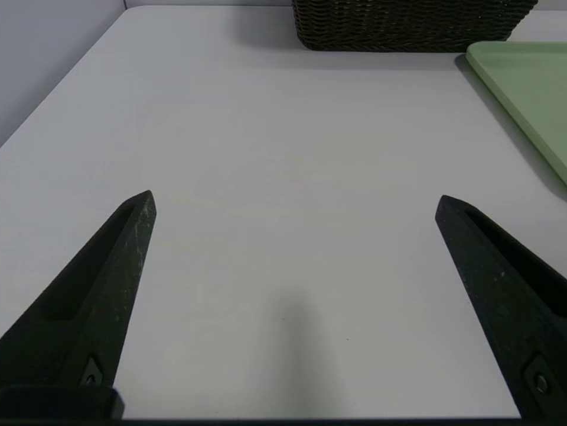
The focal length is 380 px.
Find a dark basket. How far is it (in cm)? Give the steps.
Pixel: (407, 27)
Opposite edges: (295, 26), (515, 26)
Size in pixels = 515 - 295 = 220 px
True size ≈ 24.0 cm
Depth = focal length * true size / size in pixels = 380 * 24.0 / 220 = 41.5 cm
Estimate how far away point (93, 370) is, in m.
0.075
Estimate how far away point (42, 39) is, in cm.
37.5
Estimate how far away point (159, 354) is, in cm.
18.1
